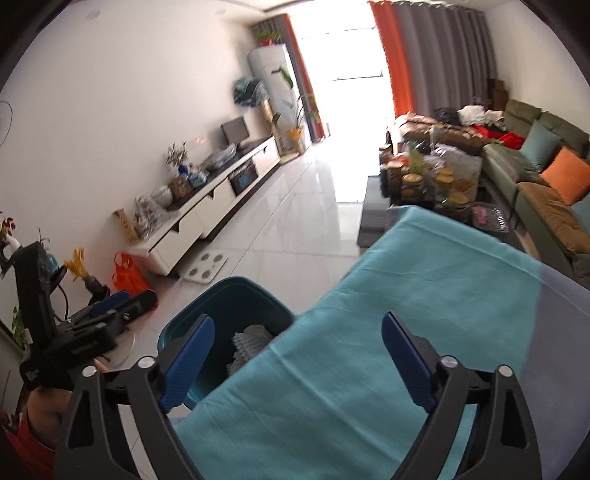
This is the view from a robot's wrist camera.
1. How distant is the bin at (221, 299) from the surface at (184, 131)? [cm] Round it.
210 centimetres
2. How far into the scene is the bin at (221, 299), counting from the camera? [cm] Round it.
40 centimetres
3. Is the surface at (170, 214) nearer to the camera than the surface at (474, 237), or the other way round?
The surface at (474, 237)
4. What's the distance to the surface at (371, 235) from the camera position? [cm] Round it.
79 centimetres
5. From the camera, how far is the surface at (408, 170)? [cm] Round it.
90 centimetres
